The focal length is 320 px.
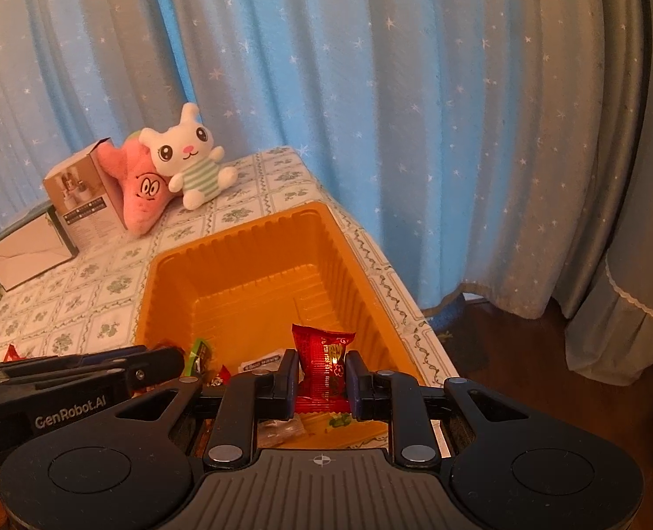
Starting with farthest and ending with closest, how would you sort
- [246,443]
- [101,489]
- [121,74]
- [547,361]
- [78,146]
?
[547,361], [78,146], [121,74], [246,443], [101,489]

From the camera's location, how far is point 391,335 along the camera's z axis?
22.3 centimetres

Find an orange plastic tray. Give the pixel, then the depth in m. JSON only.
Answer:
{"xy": [234, 243], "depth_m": 0.373}

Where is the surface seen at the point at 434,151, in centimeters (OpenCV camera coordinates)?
(27.6, -29.3, 78.2)

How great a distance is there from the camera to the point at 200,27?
0.544 metres

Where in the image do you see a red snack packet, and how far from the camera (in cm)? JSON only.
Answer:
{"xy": [322, 363], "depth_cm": 13.5}

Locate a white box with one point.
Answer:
[27, 253]

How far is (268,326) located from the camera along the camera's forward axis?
33.9cm

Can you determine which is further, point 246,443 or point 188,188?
point 188,188

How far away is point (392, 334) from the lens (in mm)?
223

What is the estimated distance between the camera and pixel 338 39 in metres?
0.636

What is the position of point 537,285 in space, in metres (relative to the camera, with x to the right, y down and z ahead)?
(0.759, 0.066, 1.011)

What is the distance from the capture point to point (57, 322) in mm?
404

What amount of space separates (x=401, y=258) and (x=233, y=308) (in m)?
0.758

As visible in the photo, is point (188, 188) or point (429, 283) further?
point (429, 283)

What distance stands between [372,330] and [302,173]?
42.6 centimetres

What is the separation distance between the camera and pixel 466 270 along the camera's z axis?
1.154m

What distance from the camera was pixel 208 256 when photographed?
37.1cm

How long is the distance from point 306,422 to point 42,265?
27.45 inches

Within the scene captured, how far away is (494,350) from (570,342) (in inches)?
12.73
